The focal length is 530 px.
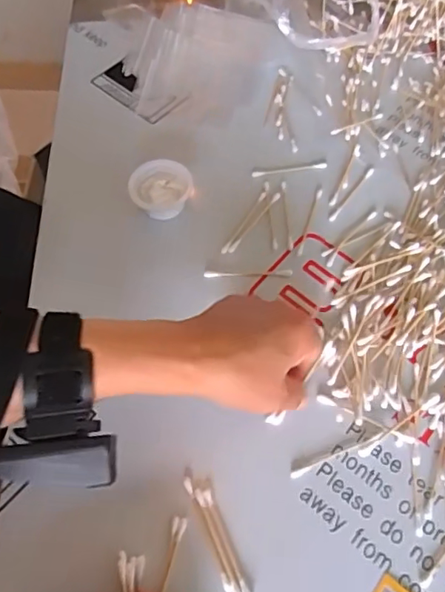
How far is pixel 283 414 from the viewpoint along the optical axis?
395 mm

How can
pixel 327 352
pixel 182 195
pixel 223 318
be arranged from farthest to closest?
pixel 182 195
pixel 327 352
pixel 223 318

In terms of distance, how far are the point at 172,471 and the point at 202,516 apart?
3.5 cm

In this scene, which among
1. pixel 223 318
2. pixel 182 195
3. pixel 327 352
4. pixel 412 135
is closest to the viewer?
pixel 223 318

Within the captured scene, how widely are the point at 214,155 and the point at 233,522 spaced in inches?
12.42

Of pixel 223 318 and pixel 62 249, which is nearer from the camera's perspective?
pixel 223 318

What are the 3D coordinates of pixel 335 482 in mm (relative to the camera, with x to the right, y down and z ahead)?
(80, 129, 379)

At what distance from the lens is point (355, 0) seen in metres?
0.575

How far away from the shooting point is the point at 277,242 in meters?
0.457

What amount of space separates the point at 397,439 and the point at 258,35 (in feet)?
1.416

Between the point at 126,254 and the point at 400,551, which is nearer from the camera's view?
the point at 400,551

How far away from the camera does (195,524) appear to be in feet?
1.220

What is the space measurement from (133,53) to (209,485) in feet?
1.439

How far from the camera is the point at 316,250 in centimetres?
45.6

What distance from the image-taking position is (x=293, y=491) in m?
0.378

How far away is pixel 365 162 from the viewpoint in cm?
49.3

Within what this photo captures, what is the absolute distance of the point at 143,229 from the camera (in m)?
0.471

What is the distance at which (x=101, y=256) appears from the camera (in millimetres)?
462

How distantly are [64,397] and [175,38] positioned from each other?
0.416m

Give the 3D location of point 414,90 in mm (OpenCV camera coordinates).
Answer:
(201, -216, 526)

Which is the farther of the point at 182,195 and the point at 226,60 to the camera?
the point at 226,60

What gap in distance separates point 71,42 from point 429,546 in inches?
23.02

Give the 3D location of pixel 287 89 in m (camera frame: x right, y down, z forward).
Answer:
(0.068, -0.218, 0.538)
